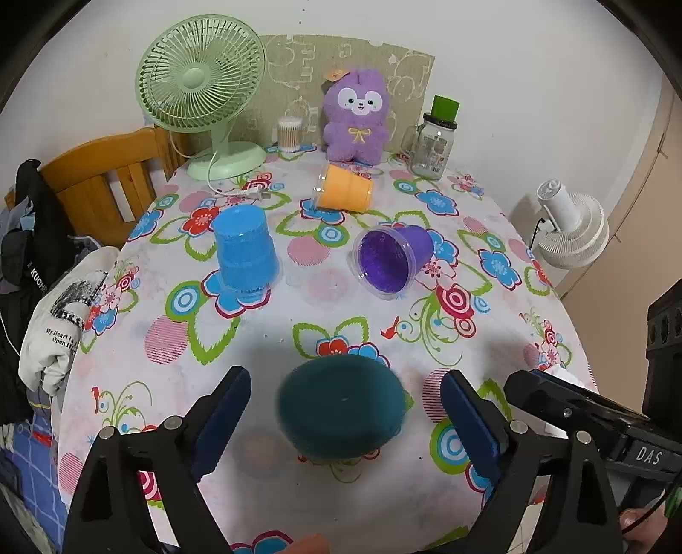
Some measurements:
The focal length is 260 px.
[request] Is the spot at pixel (343, 259) in front of the spot at pixel (277, 483), as seen from the camera? Return a boolean.
[reply] False
[request] Is the spot at pixel (128, 249) nearer than 19 in to the camera or not? Return a boolean.
[reply] True
[request] Camera-to-spot at pixel (311, 388) range?
[reply] 4.5 in.
[request] How far back from the lens is the spot at pixel (377, 455)?
[reply] 7.4 in.
